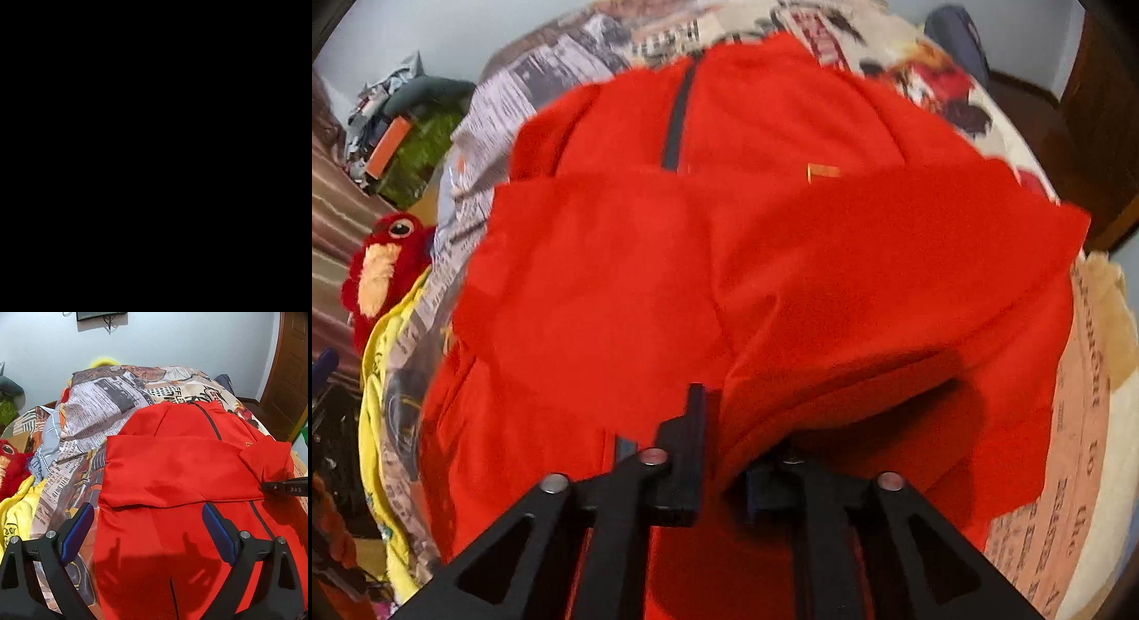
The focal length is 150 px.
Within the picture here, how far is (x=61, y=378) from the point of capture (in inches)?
36.11

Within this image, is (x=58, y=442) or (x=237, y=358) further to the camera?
(x=237, y=358)

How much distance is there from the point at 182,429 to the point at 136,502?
7.87 inches

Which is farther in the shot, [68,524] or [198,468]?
[198,468]

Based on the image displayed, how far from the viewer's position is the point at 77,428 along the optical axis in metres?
0.361

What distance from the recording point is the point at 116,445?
1.070 feet

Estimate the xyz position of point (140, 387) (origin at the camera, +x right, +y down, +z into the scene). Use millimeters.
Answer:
(-49, -289, 483)

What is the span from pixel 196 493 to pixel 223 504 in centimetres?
5.0

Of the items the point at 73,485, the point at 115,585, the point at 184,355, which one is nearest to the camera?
the point at 115,585

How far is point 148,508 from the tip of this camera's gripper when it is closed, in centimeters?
11.2

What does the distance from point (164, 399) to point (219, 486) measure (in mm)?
351

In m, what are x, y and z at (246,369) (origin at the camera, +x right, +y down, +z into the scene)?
(1.172, -1.197, 1.238)

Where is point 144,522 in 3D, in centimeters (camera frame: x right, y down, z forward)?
(-1.6, 9.0, 22.0)

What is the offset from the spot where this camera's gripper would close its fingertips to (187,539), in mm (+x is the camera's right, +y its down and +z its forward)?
(53, 68, 53)

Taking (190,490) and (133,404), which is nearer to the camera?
(190,490)

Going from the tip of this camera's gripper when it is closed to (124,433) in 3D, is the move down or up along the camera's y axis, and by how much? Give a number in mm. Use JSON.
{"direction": "up", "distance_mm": 112}

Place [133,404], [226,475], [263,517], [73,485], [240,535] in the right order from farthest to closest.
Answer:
[133,404]
[73,485]
[226,475]
[263,517]
[240,535]

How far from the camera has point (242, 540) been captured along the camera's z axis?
0.064m

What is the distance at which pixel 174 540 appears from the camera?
18.6 centimetres

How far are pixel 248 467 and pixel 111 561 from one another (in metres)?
0.310

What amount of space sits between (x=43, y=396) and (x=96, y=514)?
4.578 ft

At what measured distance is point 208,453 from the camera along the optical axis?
285 mm

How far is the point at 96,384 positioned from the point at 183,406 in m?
0.293

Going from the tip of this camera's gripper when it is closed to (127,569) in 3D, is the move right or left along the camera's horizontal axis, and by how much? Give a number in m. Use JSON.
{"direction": "left", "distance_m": 0.031}

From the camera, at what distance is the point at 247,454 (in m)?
0.276

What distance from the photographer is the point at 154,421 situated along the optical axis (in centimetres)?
34.4

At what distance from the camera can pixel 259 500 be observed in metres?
0.217
